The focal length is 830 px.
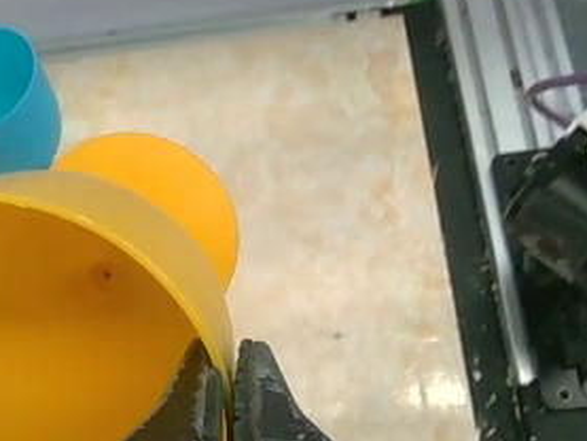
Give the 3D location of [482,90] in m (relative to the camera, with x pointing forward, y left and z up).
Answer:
(0.688, -0.151, 0.105)

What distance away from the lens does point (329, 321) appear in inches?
23.88

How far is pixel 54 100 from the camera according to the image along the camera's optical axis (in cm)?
55.7

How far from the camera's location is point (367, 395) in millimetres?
580

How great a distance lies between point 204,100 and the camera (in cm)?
70.4

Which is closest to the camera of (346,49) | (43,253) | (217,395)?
(217,395)

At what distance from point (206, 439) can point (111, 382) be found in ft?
0.299

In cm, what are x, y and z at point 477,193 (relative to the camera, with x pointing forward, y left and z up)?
(64.9, -14.0, 2.0)

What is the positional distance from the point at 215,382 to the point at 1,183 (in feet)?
0.150

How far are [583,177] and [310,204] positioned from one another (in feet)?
0.745

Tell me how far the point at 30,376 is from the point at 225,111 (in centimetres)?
53.4

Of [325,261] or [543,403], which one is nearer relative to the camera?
[543,403]

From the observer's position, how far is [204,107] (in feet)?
2.297

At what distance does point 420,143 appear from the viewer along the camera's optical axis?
67.1 centimetres

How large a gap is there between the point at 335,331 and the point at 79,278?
43.3cm

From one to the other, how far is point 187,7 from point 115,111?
140mm

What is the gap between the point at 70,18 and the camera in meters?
0.777

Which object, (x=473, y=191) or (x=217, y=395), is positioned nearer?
(x=217, y=395)

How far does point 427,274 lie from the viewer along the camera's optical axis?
619 mm

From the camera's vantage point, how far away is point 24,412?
0.572ft

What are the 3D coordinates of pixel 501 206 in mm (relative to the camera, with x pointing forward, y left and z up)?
(635, -154, 10)

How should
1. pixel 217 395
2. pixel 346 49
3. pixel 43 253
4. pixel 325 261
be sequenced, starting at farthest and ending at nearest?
pixel 346 49 → pixel 325 261 → pixel 43 253 → pixel 217 395
